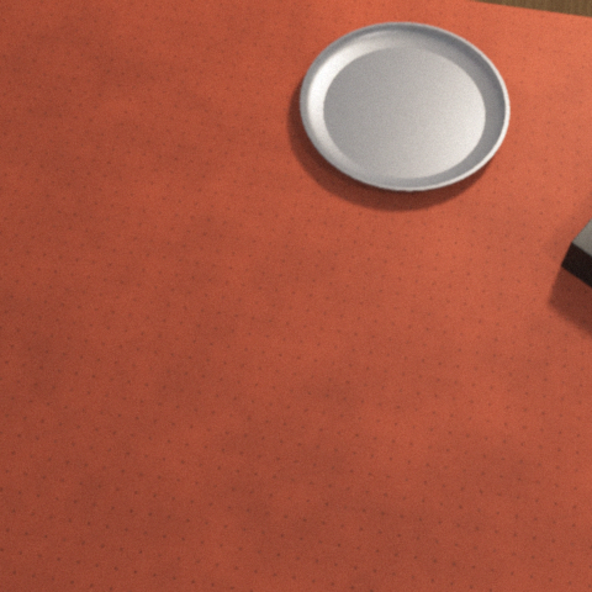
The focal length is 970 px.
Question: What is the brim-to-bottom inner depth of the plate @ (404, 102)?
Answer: 10 millimeters

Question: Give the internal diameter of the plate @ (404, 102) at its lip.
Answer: 157 millimeters

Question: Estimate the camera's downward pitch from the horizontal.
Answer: 63°

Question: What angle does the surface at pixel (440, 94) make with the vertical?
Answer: 90°

